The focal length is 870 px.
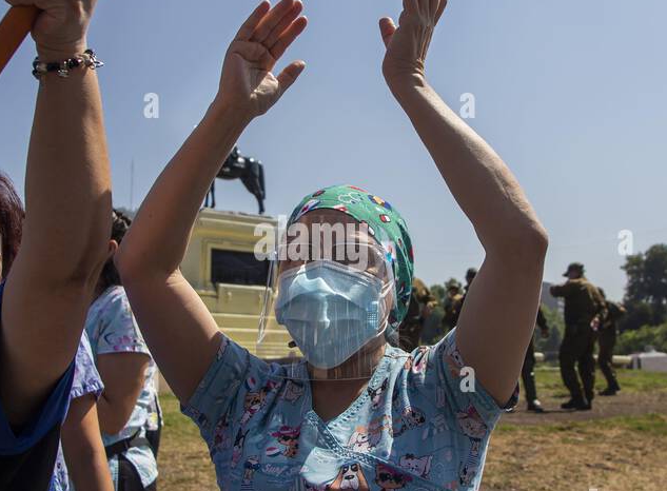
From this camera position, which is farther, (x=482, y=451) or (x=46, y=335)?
(x=482, y=451)

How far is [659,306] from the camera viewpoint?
72.2m

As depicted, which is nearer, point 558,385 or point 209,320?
point 209,320

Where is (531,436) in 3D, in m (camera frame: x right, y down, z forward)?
(2.28, 2.21, 9.95)

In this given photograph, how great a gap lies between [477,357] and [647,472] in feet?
24.6

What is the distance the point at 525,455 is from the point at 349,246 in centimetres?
747

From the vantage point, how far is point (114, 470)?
3.17m

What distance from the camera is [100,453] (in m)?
2.74

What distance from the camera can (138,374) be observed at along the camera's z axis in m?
3.16

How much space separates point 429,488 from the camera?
1.85 metres

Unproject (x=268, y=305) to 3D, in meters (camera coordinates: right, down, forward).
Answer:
(-0.20, 0.18, 2.58)

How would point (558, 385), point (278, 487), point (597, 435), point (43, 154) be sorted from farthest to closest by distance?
point (558, 385) > point (597, 435) > point (278, 487) > point (43, 154)

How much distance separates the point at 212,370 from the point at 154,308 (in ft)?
0.67

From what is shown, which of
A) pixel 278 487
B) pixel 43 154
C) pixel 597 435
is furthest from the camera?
pixel 597 435

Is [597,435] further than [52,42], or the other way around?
[597,435]

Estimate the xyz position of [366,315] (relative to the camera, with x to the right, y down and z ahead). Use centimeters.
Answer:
(8, 17, 211)

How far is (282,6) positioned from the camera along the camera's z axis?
2.09 m

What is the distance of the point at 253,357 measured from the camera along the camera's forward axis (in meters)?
2.19

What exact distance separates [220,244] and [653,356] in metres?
26.1

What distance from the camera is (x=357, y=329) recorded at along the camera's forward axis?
2.09 metres

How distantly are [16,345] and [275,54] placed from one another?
3.45 ft

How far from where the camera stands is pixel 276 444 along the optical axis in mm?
1935

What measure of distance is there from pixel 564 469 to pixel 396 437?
23.3 feet
